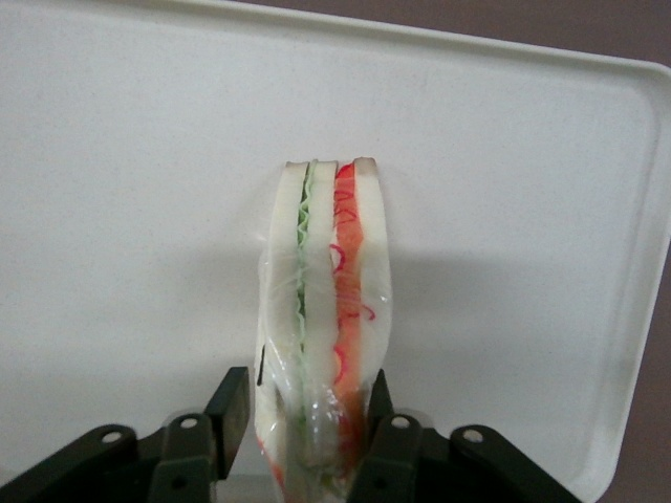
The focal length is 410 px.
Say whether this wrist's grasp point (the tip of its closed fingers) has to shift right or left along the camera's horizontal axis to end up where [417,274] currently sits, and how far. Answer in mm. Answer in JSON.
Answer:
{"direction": "right", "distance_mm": 55}

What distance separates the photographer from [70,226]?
200 millimetres

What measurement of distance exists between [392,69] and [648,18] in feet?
0.434

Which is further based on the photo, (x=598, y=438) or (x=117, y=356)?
(x=598, y=438)

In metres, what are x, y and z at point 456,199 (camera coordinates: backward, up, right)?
(-0.214, 0.030, 0.062)

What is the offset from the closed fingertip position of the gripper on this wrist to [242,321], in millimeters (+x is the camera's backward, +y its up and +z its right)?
(-53, 18, -39)

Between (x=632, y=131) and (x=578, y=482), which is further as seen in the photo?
(x=578, y=482)

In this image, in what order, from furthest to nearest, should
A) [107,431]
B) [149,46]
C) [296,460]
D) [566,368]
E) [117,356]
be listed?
1. [566,368]
2. [117,356]
3. [149,46]
4. [296,460]
5. [107,431]

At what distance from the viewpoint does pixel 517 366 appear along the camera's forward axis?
235 mm

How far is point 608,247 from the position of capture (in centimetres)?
22.6

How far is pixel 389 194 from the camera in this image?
0.689 feet

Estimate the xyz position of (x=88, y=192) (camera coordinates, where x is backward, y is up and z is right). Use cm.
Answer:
(-19.8, 3.2, -12.2)

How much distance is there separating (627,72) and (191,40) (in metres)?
0.218

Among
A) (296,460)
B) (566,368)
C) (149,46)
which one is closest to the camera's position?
(296,460)

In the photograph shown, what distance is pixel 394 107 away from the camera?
0.203 m

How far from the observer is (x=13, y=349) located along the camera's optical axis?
209 mm

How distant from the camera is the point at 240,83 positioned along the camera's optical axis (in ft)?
0.640

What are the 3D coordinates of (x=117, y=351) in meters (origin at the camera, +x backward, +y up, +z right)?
(-0.214, -0.050, -0.117)

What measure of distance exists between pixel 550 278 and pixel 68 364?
0.870 ft

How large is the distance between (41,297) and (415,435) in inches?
7.81

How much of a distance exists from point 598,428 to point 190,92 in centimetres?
29.9

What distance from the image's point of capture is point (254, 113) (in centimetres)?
19.8

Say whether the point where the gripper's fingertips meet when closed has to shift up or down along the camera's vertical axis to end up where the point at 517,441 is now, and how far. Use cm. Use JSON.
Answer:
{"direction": "down", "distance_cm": 6.0}

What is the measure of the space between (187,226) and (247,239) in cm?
3.1

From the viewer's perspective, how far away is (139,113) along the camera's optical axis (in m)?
0.194

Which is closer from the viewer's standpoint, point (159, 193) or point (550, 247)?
point (159, 193)

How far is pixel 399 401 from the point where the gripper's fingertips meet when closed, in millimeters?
89
